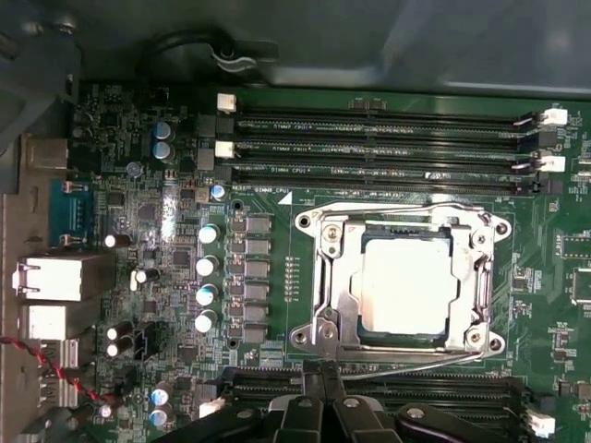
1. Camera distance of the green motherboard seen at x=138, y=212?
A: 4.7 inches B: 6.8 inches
B: 6.8 inches
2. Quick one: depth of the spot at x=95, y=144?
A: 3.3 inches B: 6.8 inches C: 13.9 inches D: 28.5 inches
B: 6.8 inches
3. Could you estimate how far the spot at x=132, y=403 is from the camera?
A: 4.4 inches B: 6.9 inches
B: 6.9 inches
